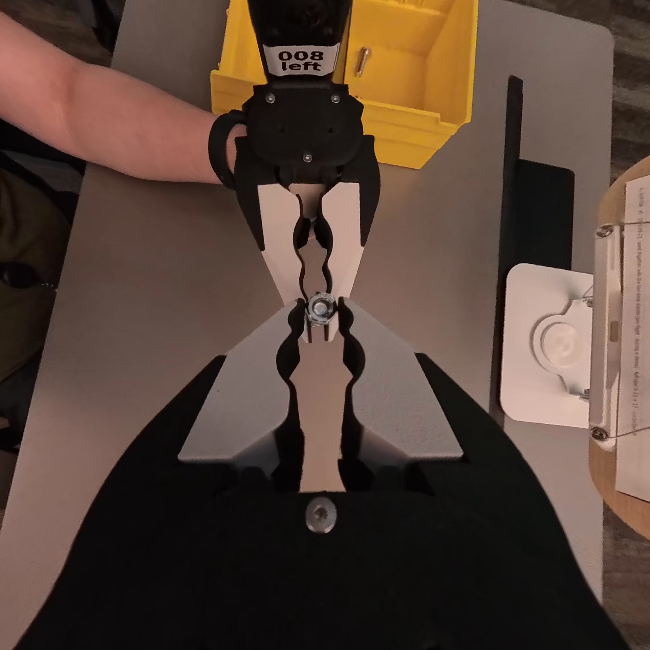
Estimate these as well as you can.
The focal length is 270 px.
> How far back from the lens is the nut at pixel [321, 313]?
6 inches from the camera.
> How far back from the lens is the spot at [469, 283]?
15 inches from the camera.
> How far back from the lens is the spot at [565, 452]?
15 inches from the camera.
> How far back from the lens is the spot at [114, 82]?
10 inches from the camera.
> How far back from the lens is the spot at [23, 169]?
20 inches from the camera.
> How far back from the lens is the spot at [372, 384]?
3 inches from the camera.
